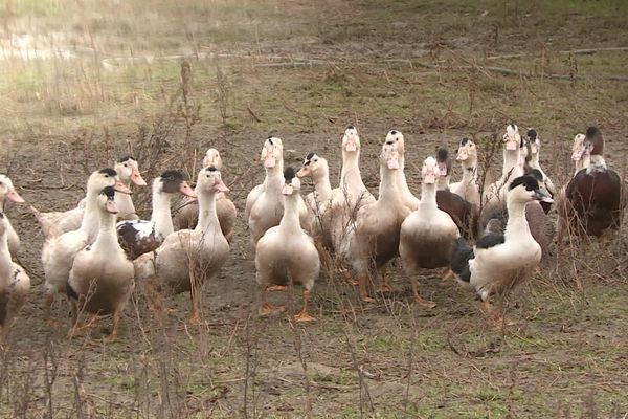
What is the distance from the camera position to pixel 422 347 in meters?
13.5

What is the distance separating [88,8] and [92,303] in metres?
20.7

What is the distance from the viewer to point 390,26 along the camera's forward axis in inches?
1304

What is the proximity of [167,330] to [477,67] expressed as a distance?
13.2 meters

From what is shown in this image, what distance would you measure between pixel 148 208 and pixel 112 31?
1500cm

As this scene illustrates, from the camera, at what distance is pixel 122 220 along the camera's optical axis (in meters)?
16.4

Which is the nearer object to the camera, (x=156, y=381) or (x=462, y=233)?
(x=156, y=381)

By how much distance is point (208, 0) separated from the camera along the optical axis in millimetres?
36875

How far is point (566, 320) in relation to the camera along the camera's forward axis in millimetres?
14219

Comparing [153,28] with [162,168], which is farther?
[153,28]

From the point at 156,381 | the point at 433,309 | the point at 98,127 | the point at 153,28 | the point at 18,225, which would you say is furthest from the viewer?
the point at 153,28

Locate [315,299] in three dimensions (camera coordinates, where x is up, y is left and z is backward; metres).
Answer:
(-0.53, -0.01, -15.67)

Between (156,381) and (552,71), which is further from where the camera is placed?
(552,71)

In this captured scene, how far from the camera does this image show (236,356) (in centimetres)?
1319

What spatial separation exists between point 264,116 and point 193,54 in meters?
5.34

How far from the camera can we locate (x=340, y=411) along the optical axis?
11.8 meters

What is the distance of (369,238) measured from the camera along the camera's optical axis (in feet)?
51.4

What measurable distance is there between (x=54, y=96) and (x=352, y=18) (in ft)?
33.6

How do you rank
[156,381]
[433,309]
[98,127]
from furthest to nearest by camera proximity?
[98,127]
[433,309]
[156,381]

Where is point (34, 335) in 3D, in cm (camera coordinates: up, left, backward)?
(-67, 149, -1417)

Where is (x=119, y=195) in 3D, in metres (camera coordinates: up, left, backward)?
(0.09, 1.21, -16.53)

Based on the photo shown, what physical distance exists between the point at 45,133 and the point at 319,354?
10.1 meters

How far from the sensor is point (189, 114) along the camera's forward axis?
23891 millimetres
